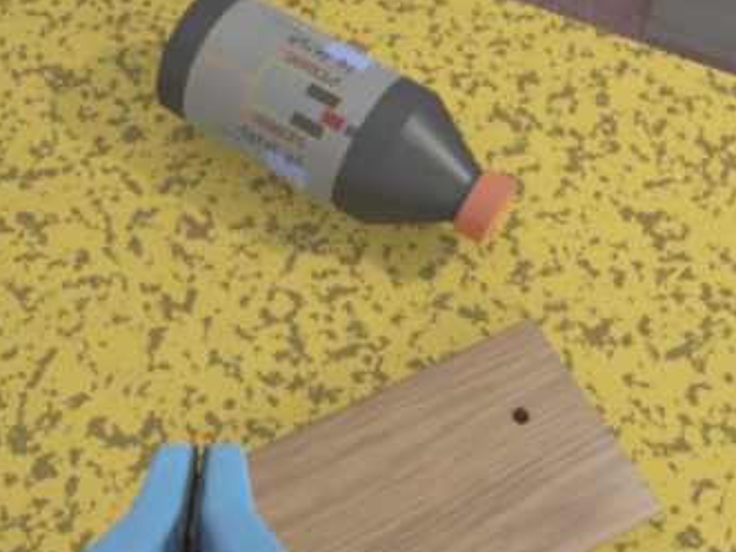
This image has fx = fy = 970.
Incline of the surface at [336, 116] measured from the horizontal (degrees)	29
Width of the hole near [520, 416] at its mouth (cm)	0.7
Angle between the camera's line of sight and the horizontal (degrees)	62
